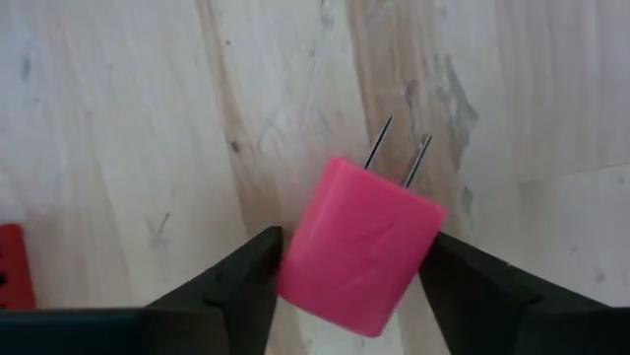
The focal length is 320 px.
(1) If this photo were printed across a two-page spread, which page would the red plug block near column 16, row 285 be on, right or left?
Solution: left
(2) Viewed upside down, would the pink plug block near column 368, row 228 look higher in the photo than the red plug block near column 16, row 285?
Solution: no
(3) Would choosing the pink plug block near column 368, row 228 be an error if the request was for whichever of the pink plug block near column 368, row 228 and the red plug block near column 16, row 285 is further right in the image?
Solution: no
